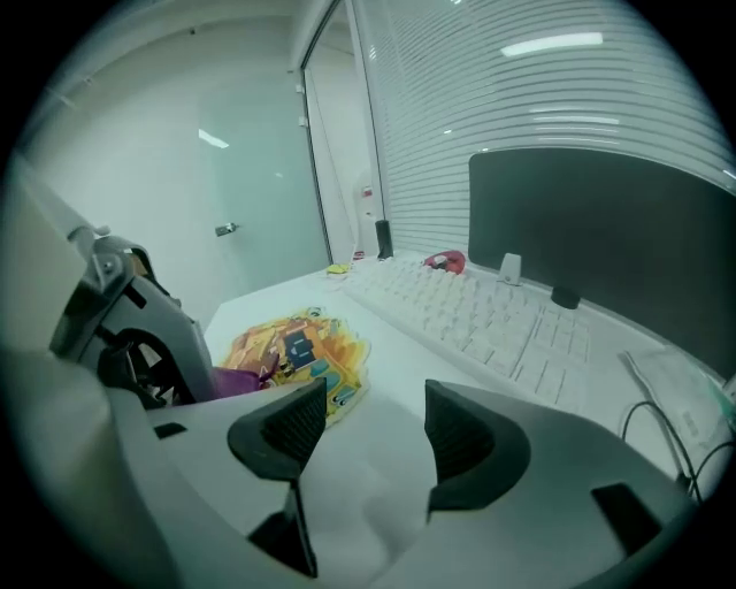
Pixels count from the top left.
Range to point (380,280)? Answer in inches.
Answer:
11.6
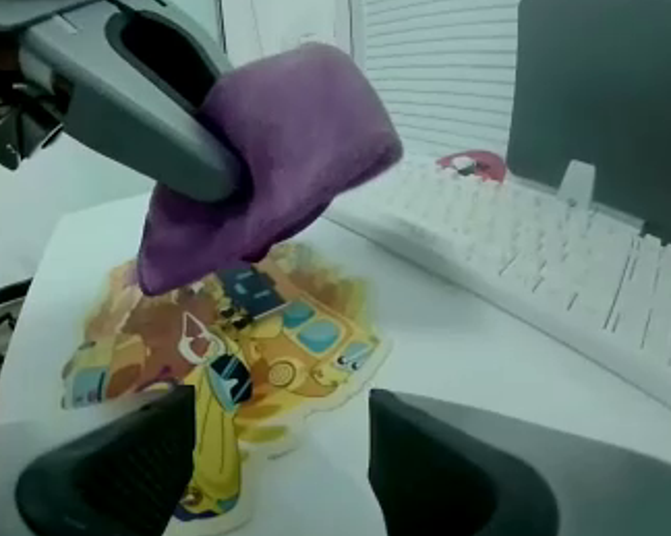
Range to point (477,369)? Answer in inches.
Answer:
6.6
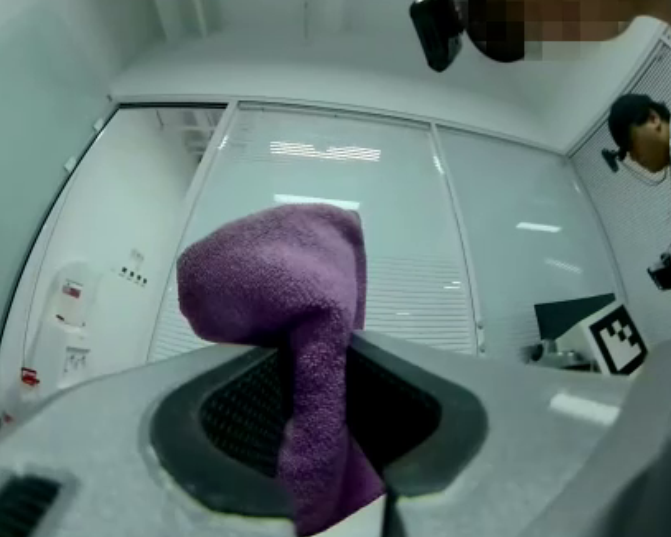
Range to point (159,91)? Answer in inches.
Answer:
44.9
